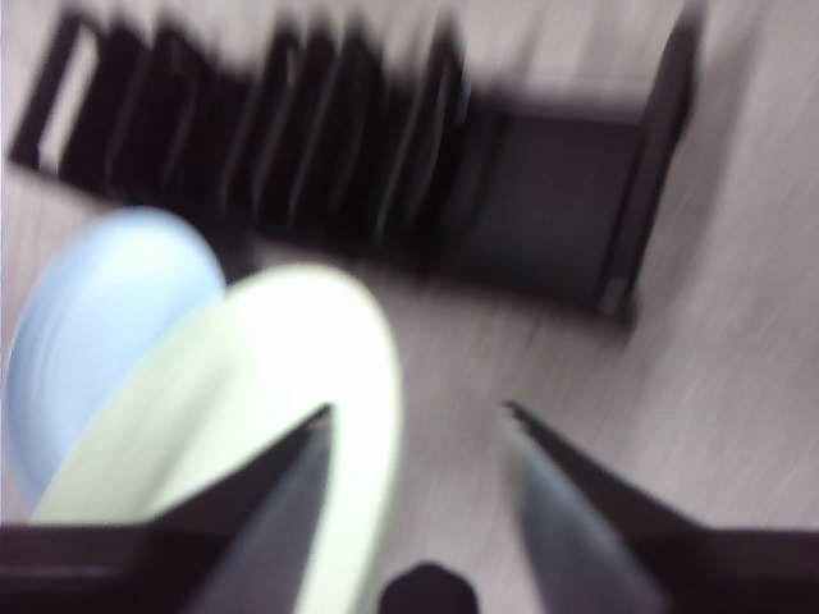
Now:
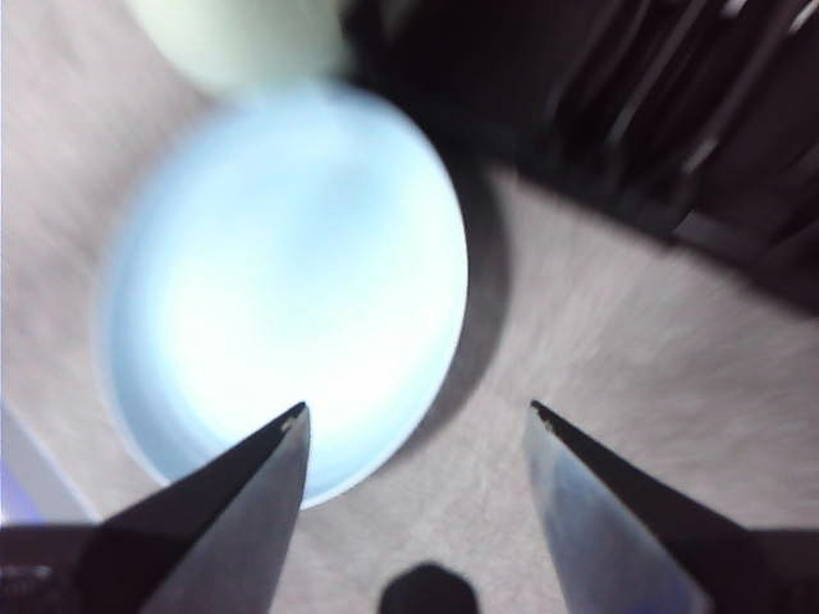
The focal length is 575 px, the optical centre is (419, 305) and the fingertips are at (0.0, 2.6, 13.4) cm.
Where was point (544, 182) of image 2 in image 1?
[286, 239]
